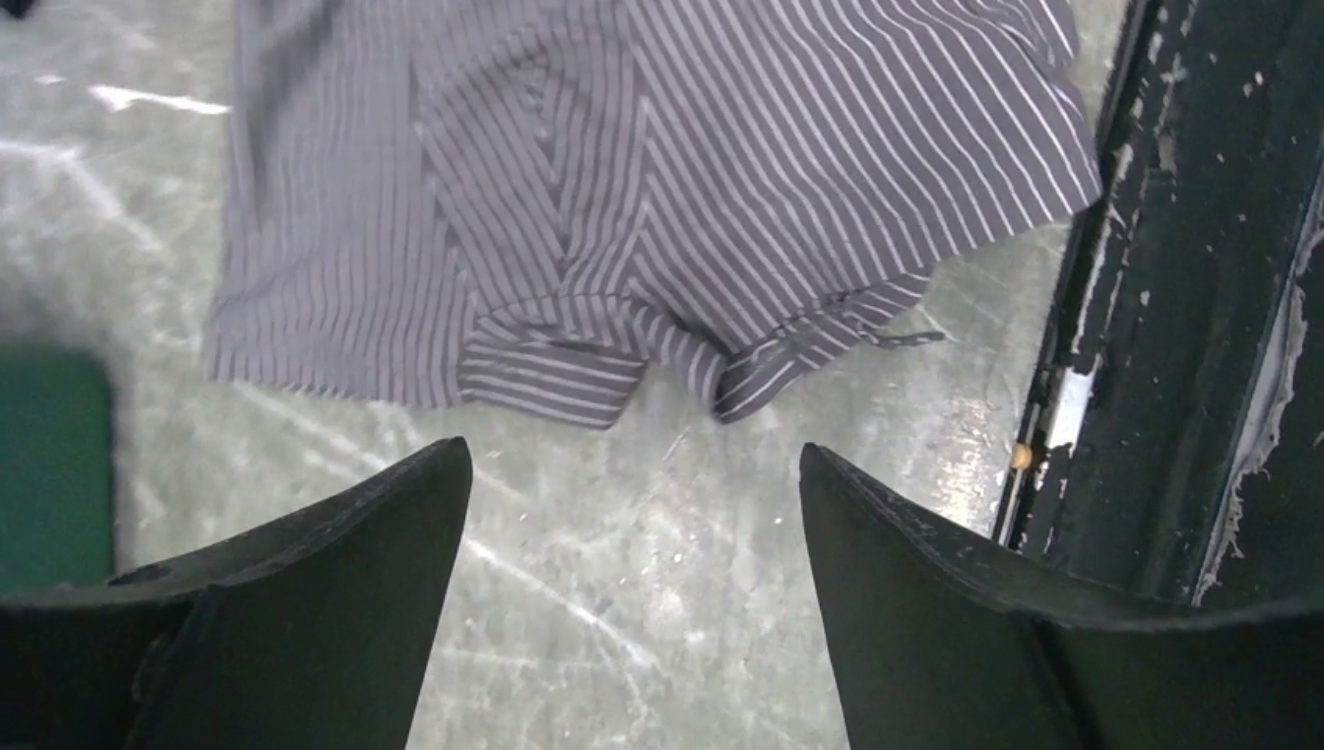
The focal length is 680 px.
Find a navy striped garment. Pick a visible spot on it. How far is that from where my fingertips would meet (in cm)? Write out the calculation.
Where the fingertips would meet: pixel (632, 458), depth ~ 14.9 cm
Navy striped garment: pixel (562, 191), depth ~ 27.8 cm
Forward = object depth - fingertip depth = 27.8 - 14.9 = 12.9 cm
Right of the fingertips ~ -3.4 cm
Down from the fingertips ~ -9.5 cm
Total distance = sqrt(forward**2 + right**2 + down**2) = sqrt(12.9**2 + (-3.4)**2 + (-9.5)**2) = 16.4 cm
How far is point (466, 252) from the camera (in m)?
0.287
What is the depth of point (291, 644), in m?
0.078
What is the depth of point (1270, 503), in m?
0.237
